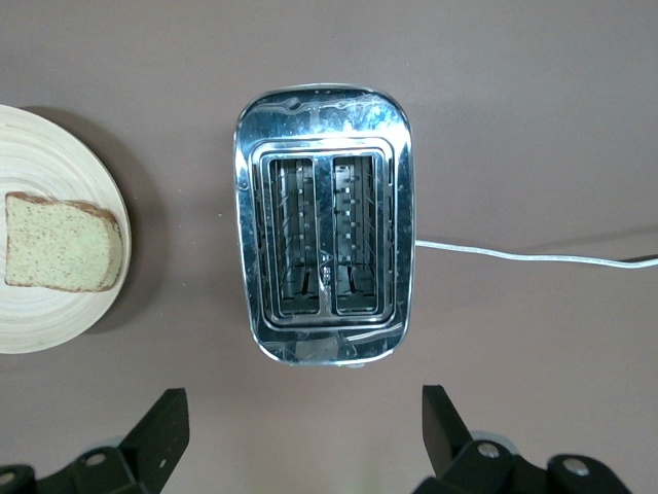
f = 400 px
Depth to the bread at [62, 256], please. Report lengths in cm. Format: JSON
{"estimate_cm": 50.2}
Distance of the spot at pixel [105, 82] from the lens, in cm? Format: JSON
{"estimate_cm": 47.6}
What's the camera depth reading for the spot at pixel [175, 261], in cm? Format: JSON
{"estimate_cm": 53.2}
